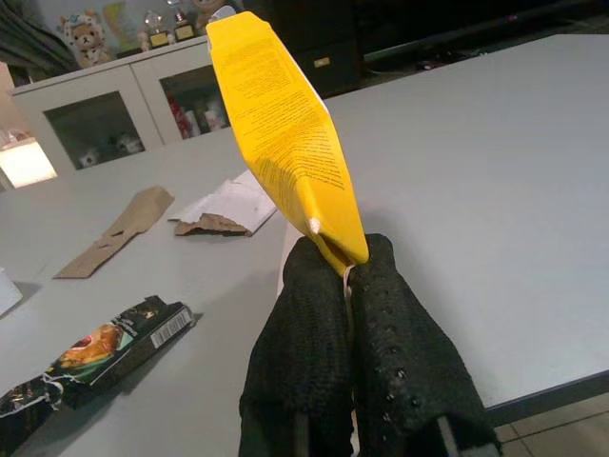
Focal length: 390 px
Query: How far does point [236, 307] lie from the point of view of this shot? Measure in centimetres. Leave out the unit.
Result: 27.1
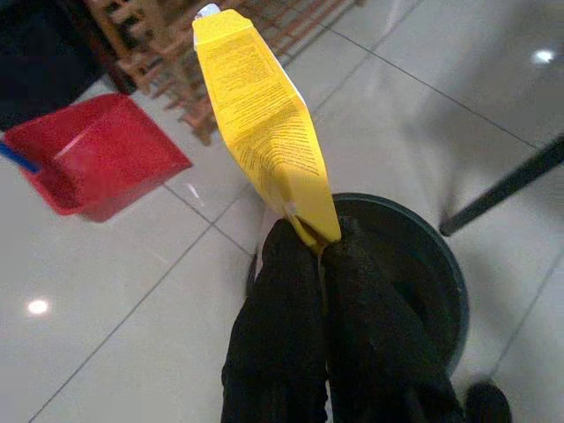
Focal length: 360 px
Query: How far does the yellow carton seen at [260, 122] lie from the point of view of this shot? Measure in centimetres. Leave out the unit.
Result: 13.1
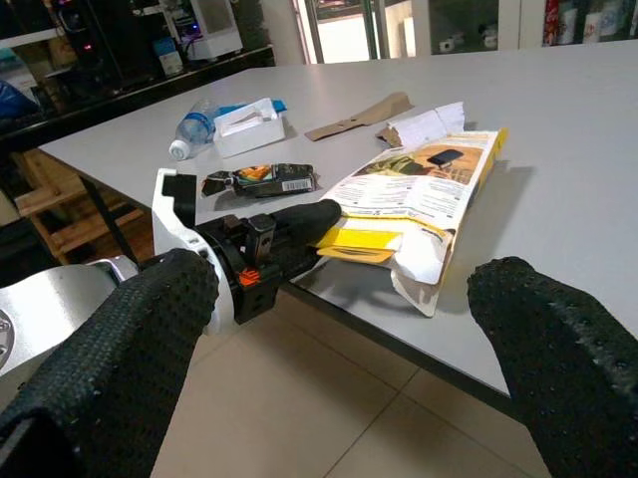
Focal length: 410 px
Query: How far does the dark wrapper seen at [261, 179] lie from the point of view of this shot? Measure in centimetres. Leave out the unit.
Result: 41.9
